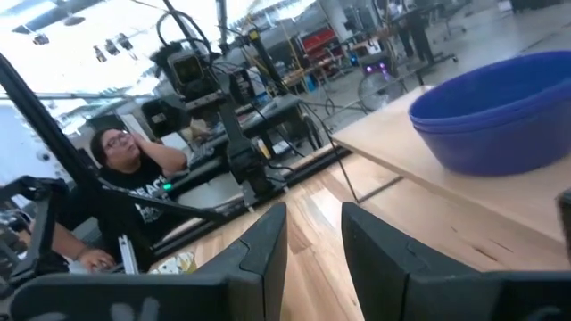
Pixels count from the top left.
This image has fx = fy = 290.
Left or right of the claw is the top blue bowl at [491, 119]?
right

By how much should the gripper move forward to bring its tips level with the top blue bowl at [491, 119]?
9.1 cm

